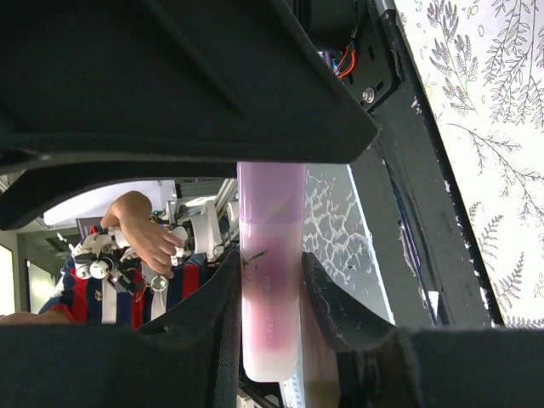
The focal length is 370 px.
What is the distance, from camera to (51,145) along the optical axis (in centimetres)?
6.8

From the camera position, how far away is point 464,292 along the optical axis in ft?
0.97

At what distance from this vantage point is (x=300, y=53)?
0.296ft

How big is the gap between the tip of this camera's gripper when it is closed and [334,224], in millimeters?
332

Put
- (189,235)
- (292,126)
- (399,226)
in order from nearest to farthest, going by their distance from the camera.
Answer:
1. (292,126)
2. (399,226)
3. (189,235)

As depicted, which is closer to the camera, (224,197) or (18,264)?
(224,197)

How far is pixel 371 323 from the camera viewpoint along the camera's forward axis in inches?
2.86

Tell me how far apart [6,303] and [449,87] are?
4924 mm

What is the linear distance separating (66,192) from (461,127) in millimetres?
270

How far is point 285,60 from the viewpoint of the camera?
0.293 feet

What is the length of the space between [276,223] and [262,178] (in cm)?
1.7

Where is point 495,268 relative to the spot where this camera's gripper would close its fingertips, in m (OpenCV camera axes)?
(0.165, 0.028, 0.119)

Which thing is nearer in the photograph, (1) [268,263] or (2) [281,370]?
(1) [268,263]

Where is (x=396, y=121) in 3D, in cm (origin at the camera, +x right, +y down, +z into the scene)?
(11.8, -7.7, 34.6)

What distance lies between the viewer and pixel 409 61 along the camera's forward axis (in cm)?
32.8

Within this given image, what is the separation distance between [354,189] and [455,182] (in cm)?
13.8

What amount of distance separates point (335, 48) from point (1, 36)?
0.36 metres

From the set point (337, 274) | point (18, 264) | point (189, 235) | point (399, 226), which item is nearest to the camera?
point (337, 274)

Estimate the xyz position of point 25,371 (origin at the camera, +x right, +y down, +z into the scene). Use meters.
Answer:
(-0.025, 0.017, 0.036)

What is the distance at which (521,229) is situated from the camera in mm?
246

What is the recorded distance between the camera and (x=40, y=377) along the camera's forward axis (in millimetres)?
37

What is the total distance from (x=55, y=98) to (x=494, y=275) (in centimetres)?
29.6

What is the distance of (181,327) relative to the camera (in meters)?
0.07

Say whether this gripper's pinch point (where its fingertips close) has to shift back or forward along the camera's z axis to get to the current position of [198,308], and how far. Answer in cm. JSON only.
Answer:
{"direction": "back", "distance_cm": 5.9}

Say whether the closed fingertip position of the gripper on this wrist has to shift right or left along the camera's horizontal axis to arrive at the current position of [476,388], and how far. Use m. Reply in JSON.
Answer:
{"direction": "right", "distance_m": 0.020}

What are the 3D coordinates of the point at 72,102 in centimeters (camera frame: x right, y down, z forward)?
(-3.9, -2.0, 7.3)

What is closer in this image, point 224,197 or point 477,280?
point 477,280
